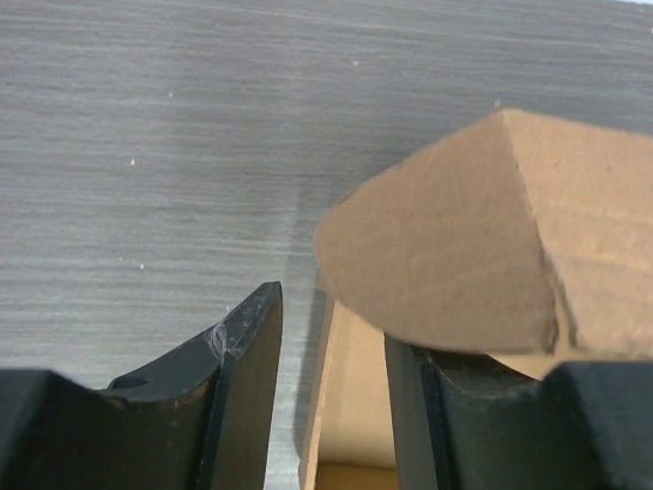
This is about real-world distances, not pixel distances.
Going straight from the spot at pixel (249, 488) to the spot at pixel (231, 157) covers twenty-six centimetres.
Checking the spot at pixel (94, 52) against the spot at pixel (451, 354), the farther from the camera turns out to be the spot at pixel (94, 52).
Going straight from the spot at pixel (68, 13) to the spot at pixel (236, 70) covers twelve centimetres.
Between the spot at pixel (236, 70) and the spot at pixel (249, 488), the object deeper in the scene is the spot at pixel (236, 70).
